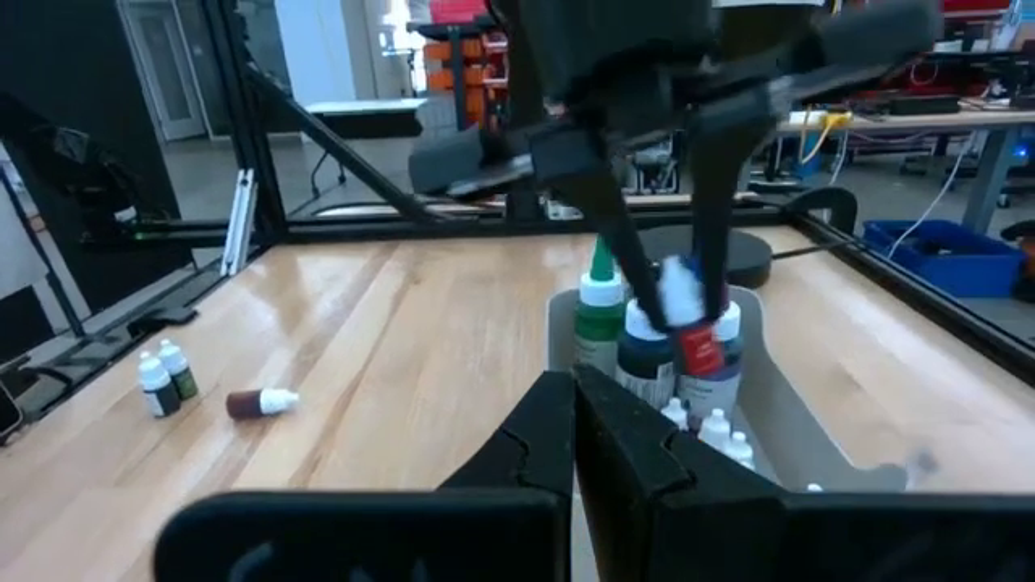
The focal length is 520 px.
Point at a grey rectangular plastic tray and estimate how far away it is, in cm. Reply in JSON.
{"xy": [799, 458], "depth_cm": 27.2}
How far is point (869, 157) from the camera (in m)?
3.851
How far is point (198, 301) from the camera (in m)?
0.570
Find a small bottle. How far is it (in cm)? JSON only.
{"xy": [170, 354], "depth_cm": 38.9}
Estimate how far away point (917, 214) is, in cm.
289.7
